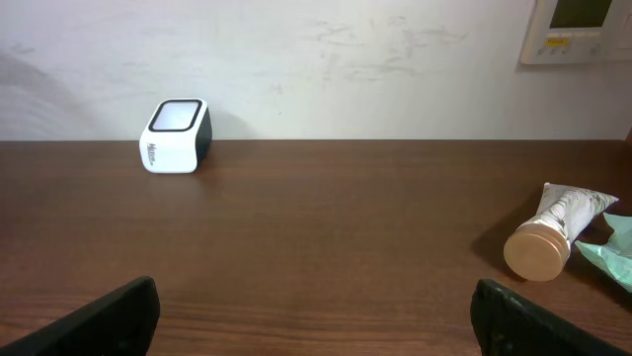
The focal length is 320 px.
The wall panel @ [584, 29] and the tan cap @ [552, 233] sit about 428 mm from each other.
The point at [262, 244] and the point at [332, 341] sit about 140 mm from each other.
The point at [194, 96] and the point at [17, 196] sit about 307 mm from each other.
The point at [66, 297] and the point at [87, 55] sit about 458 mm from each other.
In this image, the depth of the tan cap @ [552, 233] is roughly 288 mm.
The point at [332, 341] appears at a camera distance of 262 mm.
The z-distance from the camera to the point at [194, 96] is 600 mm.
